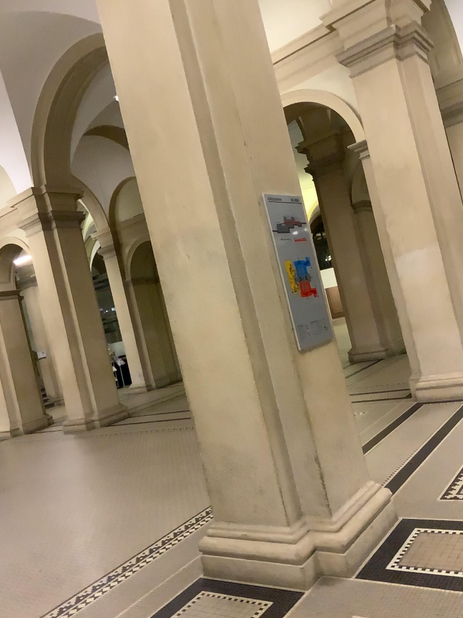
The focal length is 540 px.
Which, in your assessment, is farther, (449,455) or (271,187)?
(449,455)

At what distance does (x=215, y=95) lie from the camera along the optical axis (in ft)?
9.91

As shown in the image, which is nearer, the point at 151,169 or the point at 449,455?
the point at 151,169

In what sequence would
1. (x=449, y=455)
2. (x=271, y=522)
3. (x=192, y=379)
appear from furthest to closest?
(x=449, y=455) > (x=192, y=379) > (x=271, y=522)

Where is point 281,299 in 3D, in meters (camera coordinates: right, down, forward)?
(0.28, -0.05, 3.02)

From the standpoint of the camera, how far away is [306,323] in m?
3.14

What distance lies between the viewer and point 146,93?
3137 mm

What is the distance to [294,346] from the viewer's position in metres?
3.04

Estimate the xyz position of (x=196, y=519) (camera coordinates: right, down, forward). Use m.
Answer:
(-0.26, 1.57, 4.06)

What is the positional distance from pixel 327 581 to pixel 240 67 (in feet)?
9.29

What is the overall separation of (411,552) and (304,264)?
5.47 ft

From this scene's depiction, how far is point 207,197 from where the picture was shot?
9.85ft

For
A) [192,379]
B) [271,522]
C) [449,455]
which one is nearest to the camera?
[271,522]

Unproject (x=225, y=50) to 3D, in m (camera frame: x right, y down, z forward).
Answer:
(-0.04, -1.47, 3.08)

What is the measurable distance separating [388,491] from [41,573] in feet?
7.93

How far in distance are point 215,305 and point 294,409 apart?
0.72 metres

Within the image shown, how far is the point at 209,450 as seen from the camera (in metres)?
3.21

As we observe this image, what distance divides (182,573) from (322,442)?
1213 millimetres

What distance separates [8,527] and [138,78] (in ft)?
12.8

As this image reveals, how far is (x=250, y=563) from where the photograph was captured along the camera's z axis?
2.99 m

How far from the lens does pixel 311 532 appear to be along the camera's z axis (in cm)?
294

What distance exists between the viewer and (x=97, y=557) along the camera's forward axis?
378 cm
